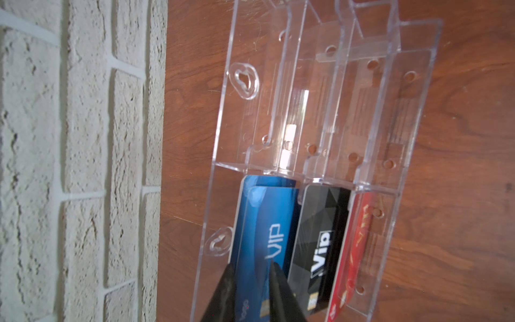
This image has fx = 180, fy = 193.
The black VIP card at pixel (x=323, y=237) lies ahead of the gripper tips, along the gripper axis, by 19 mm.
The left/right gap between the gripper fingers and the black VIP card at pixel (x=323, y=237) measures 44 mm right.
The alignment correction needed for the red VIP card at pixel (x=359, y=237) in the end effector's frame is 86 mm right and 25 mm down.
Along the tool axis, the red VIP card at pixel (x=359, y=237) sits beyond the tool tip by 43 mm.
